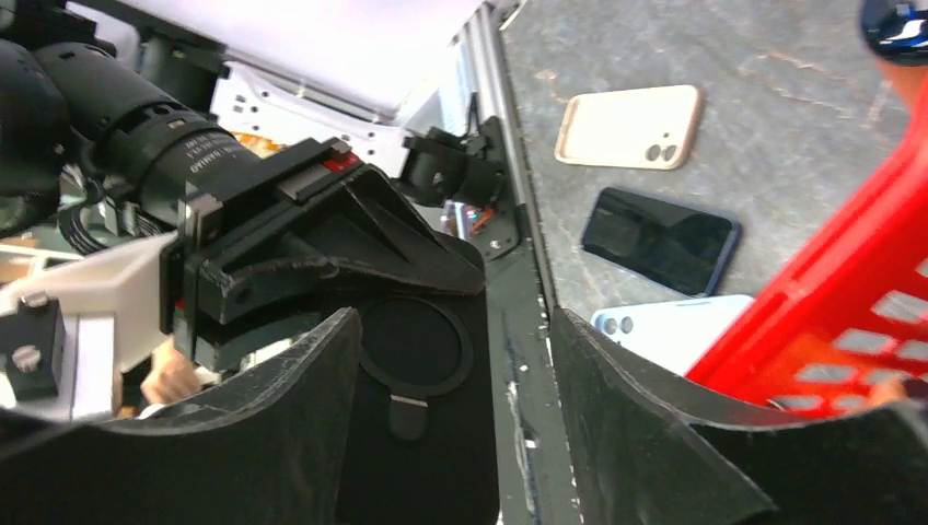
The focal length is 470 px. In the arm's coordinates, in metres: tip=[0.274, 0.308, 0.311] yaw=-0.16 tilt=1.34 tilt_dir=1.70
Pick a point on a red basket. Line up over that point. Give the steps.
Red basket: pixel (830, 334)
Going straight down, the gripper lands at: (788, 368)
Gap right in the image ≈ 0.077 m
Gap up in the image ≈ -0.008 m (measured parallel to the ground, though from here the point appears above the landing spot)
Image right, in the arm's axes = (cos(yaw), sin(yaw)) = (cos(-0.16), sin(-0.16)) = (0.987, -0.159)
Image up, in the arm's axes = (-sin(yaw), cos(yaw)) = (0.159, 0.987)
Move = gap right * image right + gap up * image up = 0.077 * (0.987, -0.159) + (-0.008) * (0.159, 0.987) = (0.075, -0.020) m
Target = tip + move = (0.274, 0.308) + (0.075, -0.020) = (0.349, 0.288) m
Distance to move = sqrt(0.075^2 + (-0.020)^2) = 0.078 m
Lined up before the move (within 0.02 m)? 0.078 >= 0.02, so no
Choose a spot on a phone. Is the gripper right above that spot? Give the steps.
Phone: pixel (668, 241)
Going straight down, the gripper lands at: (788, 368)
Gap right in the image ≈ -0.068 m
Gap up in the image ≈ 0.115 m
Image right, in the arm's axes = (cos(yaw), sin(yaw)) = (cos(-0.16), sin(-0.16)) = (0.987, -0.159)
Image up, in the arm's axes = (-sin(yaw), cos(yaw)) = (0.159, 0.987)
Move = gap right * image right + gap up * image up = -0.068 * (0.987, -0.159) + 0.115 * (0.159, 0.987) = (-0.049, 0.124) m
Target = tip + move = (0.274, 0.308) + (-0.049, 0.124) = (0.225, 0.432) m
Distance to move = sqrt((-0.049)^2 + 0.124^2) = 0.133 m
Lined up (within 0.02 m)? 0.133 >= 0.02, so no
